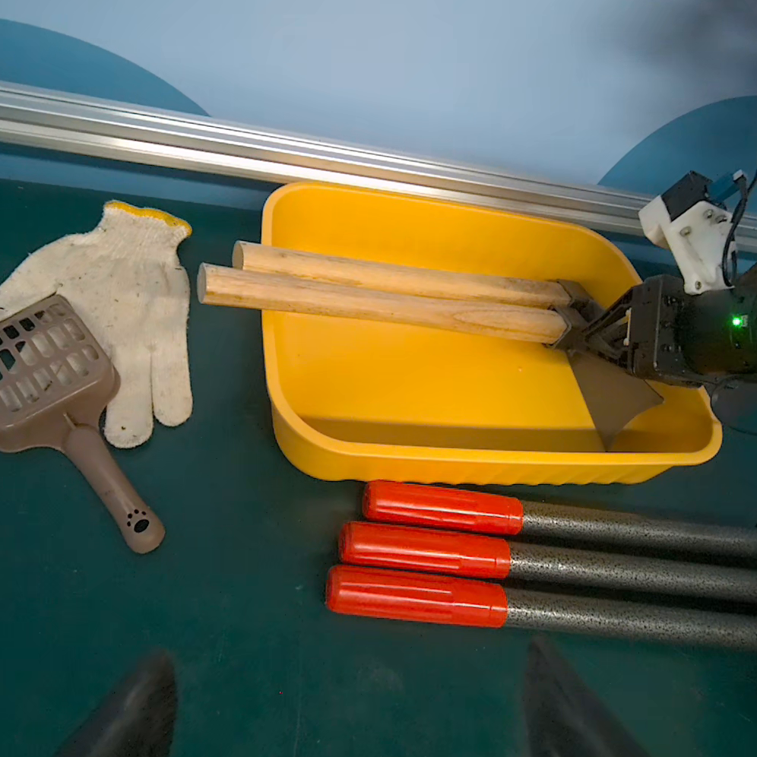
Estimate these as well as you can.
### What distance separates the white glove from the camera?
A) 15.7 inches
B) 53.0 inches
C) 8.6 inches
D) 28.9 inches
A)

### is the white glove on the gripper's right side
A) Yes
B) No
B)

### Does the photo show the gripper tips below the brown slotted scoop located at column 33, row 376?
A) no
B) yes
B)

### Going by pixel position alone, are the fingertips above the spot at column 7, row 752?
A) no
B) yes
B)

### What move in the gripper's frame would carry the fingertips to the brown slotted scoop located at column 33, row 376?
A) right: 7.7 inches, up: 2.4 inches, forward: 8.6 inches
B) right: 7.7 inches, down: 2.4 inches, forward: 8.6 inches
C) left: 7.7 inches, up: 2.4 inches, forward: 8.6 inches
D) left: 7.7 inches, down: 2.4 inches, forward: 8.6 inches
D)

